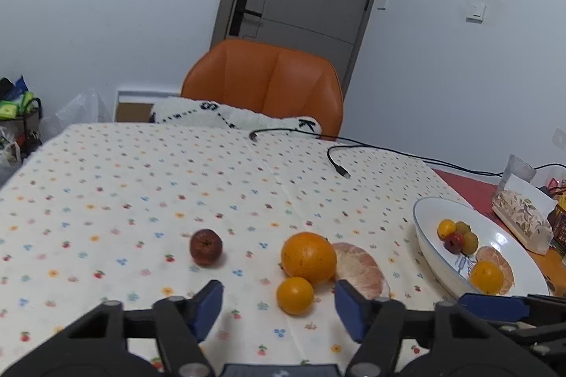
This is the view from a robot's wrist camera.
Which side of the small orange at (294,295) is the inner side, facing the date, in the image, right or left?
left
Suppose a coordinate system puts the date at a higher x than the small orange at (294,295). Toward which image side, right or left, does x increase?
left
